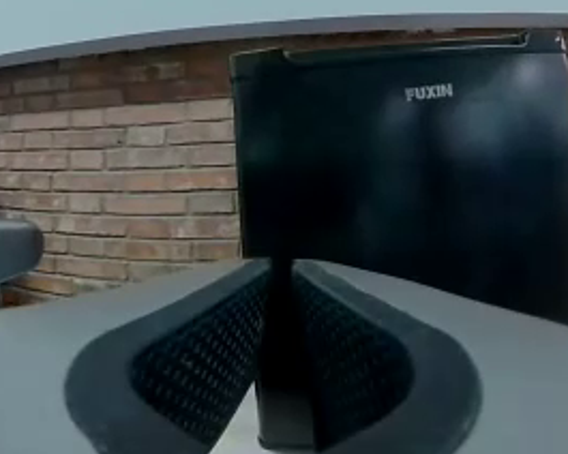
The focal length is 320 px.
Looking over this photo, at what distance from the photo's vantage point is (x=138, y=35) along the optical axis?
638 mm

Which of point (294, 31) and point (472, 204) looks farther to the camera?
point (294, 31)

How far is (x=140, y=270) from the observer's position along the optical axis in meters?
0.867

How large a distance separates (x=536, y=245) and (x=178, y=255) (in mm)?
763

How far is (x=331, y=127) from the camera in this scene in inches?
12.69

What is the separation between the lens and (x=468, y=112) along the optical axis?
0.309 meters

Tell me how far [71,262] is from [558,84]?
3.708 feet

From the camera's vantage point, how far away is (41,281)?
0.889 m

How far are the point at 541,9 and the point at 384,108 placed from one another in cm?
76.3

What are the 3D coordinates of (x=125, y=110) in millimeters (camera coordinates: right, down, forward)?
(-442, -296, 797)

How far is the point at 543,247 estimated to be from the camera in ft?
1.100

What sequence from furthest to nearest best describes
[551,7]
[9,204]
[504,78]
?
[9,204], [551,7], [504,78]

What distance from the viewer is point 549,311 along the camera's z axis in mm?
349

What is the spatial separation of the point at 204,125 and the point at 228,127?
6.4 cm

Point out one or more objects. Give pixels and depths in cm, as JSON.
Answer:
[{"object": "fridge", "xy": [419, 168], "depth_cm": 32.5}]

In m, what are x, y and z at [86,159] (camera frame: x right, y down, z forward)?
(-0.556, -0.157, 0.825)

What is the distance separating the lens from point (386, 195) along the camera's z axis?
0.333 m
